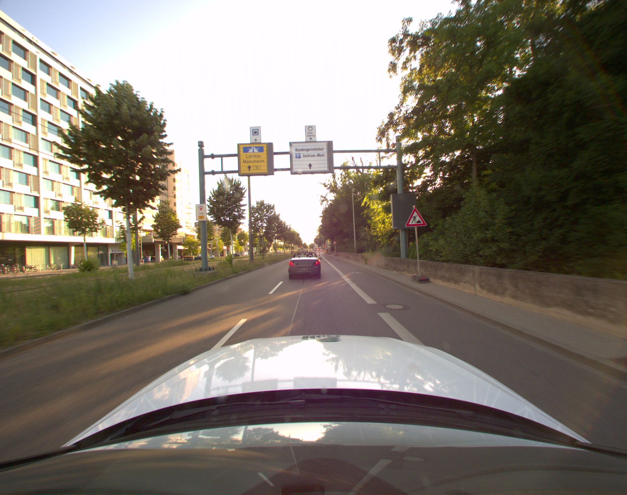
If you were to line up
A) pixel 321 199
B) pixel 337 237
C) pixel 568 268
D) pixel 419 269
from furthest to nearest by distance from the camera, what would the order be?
pixel 337 237
pixel 321 199
pixel 419 269
pixel 568 268

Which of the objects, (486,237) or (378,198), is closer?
(486,237)

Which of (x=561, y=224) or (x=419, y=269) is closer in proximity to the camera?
(x=561, y=224)

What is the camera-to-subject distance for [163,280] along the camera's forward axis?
786 cm

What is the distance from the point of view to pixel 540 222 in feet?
21.9

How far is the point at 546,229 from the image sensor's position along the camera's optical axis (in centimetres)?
659

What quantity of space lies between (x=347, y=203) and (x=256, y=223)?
40.7 feet

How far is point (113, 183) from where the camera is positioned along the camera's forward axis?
297 inches

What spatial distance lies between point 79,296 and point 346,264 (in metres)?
18.0

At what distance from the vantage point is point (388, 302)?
6545mm

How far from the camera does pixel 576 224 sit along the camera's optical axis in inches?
205

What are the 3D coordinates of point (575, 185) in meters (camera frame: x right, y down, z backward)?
(5.81, -1.35, -5.30)

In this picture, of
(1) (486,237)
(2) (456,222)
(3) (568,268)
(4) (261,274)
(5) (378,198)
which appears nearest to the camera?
(3) (568,268)

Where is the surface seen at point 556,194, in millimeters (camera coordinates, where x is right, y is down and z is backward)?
(6833, -1453, -6724)

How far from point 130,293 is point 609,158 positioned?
37.9 feet

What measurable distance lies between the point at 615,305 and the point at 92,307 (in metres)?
9.63

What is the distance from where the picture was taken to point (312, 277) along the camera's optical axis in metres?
12.3

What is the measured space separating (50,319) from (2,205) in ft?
137

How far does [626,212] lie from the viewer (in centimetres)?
431

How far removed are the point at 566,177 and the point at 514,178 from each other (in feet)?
3.96

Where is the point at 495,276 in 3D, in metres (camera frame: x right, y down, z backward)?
(4.32, 0.72, -5.71)

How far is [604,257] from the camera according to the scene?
15.9 feet

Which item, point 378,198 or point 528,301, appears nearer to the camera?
point 528,301
